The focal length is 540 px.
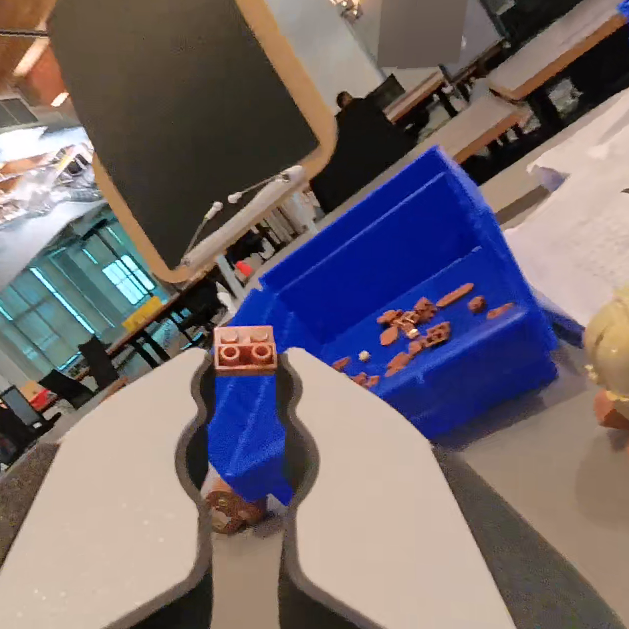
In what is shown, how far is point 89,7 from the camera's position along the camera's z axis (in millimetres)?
775

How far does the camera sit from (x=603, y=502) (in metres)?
0.216

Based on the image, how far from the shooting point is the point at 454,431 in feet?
1.033

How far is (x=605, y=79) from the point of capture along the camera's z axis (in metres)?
1.812

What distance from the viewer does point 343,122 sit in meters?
2.985

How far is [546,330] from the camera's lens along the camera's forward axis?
0.898 ft

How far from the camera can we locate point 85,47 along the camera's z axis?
78.4cm

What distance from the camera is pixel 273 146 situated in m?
0.690
